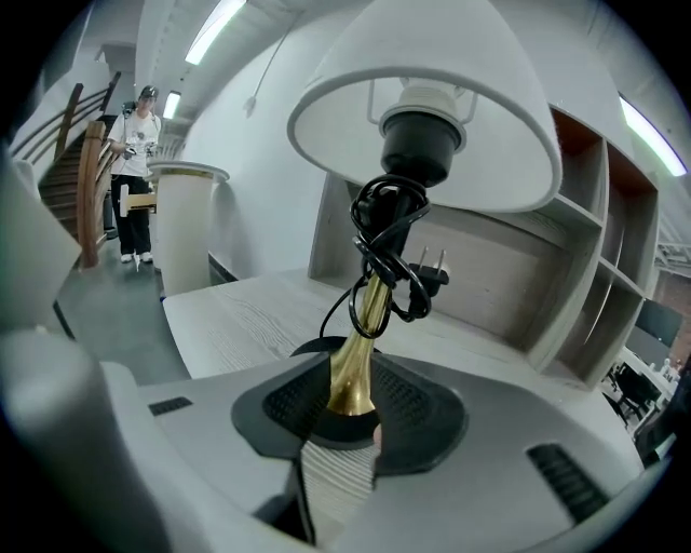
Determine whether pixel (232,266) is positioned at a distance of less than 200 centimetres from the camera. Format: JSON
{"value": true}
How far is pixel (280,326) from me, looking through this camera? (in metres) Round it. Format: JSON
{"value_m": 0.23}
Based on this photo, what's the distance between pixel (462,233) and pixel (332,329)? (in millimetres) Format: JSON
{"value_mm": 377}
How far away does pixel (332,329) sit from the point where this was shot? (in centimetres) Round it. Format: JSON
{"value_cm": 25}
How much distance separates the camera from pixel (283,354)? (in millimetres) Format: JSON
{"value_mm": 181}
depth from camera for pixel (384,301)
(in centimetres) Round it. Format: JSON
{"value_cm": 12}
